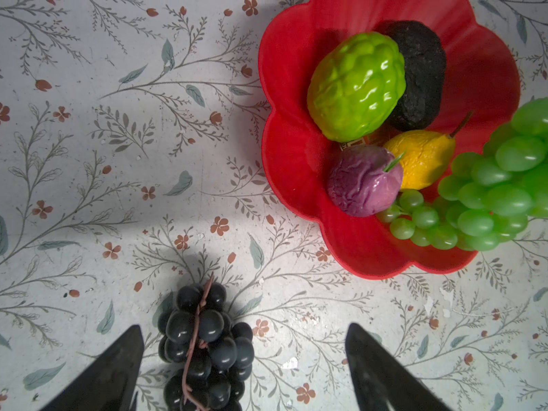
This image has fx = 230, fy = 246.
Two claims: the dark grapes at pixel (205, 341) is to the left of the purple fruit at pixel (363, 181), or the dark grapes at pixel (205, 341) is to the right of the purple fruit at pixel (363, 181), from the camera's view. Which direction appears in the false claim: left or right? right
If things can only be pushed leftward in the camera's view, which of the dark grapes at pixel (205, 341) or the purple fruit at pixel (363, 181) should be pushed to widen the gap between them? the dark grapes
